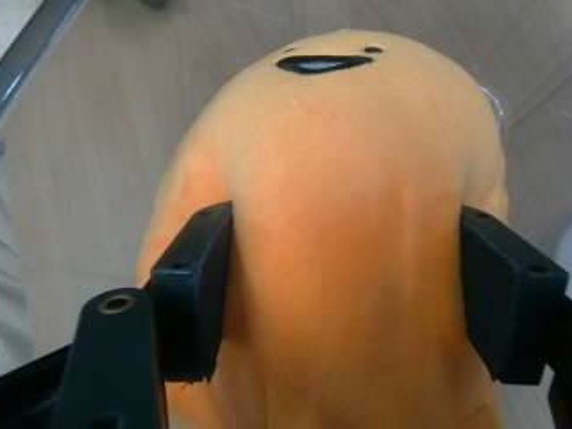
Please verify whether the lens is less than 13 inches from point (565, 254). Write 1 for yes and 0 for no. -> 1
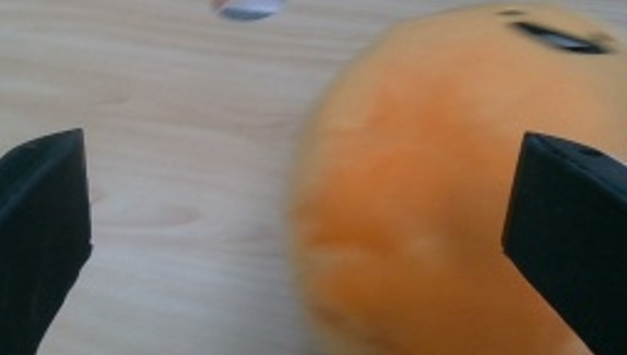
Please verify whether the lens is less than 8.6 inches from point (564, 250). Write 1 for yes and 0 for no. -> 1
